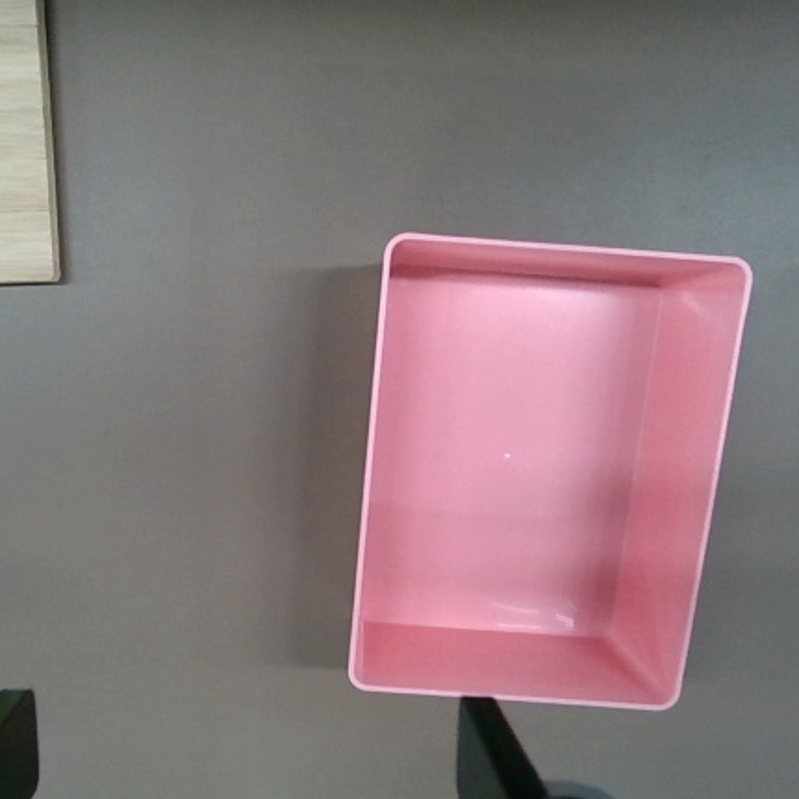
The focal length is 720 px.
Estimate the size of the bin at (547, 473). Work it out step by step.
True size ≈ 32.7 cm
Edge pixels: (530, 702), (568, 247)
Size in pixels = √((568 - 530)² + (702 - 247)²) = 457 px
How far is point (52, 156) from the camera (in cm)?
55.3
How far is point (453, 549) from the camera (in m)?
0.61
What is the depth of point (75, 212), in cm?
56.7
